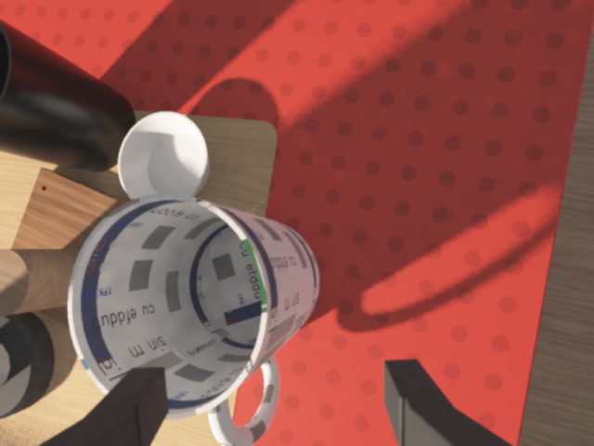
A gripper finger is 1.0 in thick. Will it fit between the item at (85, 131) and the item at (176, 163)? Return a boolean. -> false
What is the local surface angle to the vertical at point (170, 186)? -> around 90°
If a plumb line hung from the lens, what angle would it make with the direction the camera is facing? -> around 14°
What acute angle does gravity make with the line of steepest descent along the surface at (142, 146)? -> around 23°
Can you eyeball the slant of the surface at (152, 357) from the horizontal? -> around 90°
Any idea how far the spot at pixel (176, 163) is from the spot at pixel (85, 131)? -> around 2.6 in
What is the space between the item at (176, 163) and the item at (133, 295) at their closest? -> around 1.1 in
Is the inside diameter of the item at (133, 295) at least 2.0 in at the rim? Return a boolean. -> true
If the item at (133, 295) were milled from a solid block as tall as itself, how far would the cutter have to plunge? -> around 4.8 in
